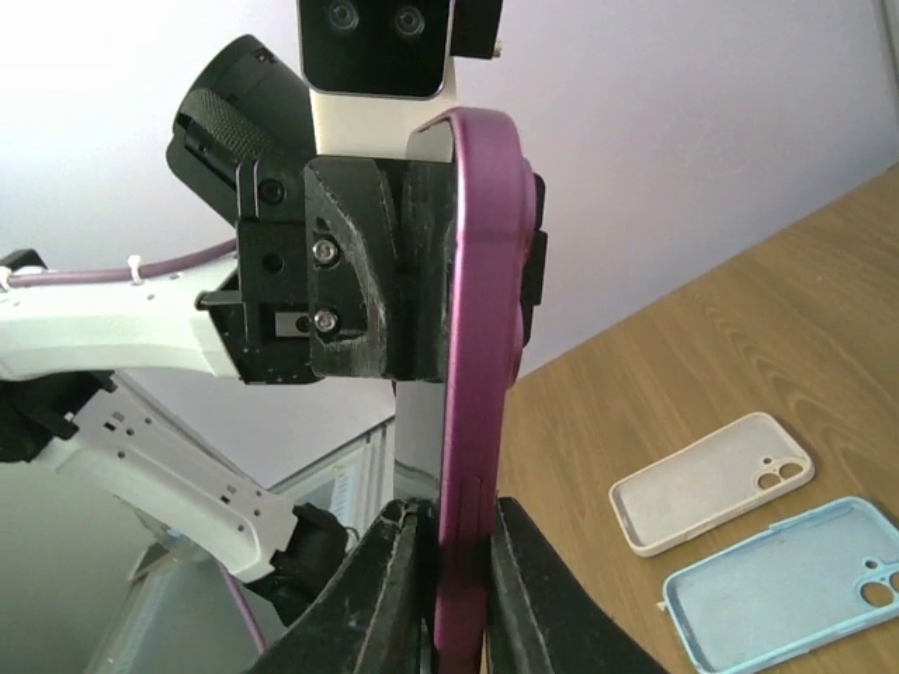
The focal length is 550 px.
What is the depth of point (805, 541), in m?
0.372
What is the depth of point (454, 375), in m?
0.070
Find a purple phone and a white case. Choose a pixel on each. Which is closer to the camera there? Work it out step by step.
Purple phone: at (447, 421), depth ≈ 7.2 cm
White case: at (740, 466), depth ≈ 44.0 cm
Depths: 7.2 < 44.0
Answer: purple phone
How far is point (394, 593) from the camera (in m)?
0.063
